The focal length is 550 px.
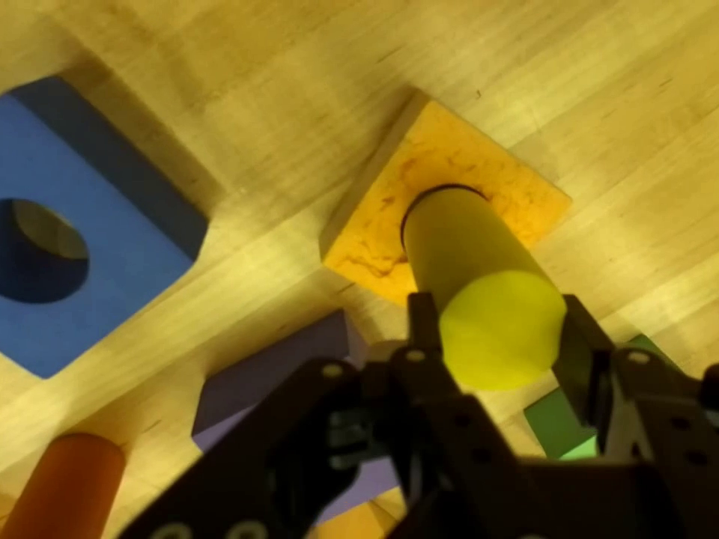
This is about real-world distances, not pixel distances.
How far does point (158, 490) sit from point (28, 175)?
0.589 feet

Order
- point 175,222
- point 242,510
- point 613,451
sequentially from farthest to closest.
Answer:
1. point 175,222
2. point 613,451
3. point 242,510

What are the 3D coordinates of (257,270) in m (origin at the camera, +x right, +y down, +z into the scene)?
(-0.043, 0.000, 0.237)

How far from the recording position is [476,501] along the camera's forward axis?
2.89 inches

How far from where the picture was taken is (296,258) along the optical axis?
236 mm

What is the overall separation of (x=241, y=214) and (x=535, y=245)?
120 mm

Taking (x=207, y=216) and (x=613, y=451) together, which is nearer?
(x=613, y=451)

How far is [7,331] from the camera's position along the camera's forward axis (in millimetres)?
198

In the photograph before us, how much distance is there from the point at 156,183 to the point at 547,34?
15.6 cm

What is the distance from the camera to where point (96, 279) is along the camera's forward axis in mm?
193

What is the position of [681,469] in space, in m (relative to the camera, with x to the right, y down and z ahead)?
(0.049, 0.030, 0.080)

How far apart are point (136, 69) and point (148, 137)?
0.078ft

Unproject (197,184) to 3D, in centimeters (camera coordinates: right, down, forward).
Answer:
(-6.3, -3.3, 21.9)

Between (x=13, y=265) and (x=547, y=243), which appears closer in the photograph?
(x=13, y=265)

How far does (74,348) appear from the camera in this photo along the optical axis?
0.204 m

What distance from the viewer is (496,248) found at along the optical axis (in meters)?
0.156

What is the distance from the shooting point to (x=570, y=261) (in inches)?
9.81

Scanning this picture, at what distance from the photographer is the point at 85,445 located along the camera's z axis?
0.851 feet

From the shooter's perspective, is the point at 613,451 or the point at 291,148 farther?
the point at 291,148

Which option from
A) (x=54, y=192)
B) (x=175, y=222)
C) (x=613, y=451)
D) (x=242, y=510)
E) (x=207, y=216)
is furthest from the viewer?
(x=207, y=216)

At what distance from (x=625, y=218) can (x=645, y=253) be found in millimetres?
23

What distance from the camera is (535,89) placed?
0.696 feet

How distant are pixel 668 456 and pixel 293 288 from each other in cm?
17.8
